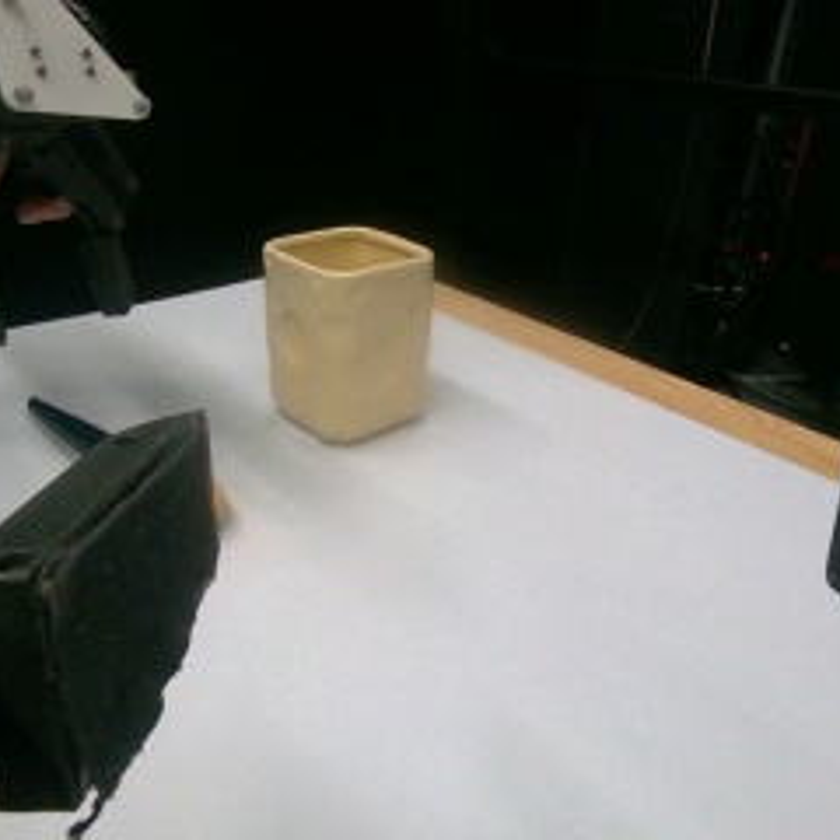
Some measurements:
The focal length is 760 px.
In the picture, if the powder brush handle at column 68, row 421 slid a little to the right, would the sideways gap between the powder brush handle at column 68, row 421 and the cup at column 348, row 327 widen?
Answer: no
The powder brush handle at column 68, row 421 never gets reached by a sideways scan starting at the image centre if the scan goes which way, left or right?
Answer: right
